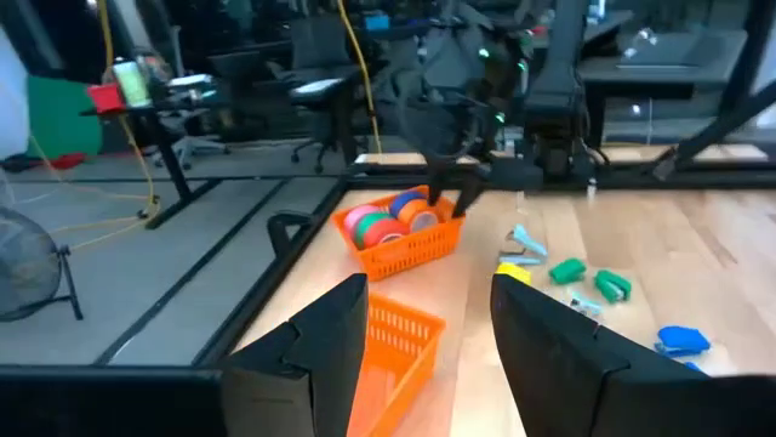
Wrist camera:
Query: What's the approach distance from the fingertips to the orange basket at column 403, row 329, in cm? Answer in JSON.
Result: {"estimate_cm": 22.3}
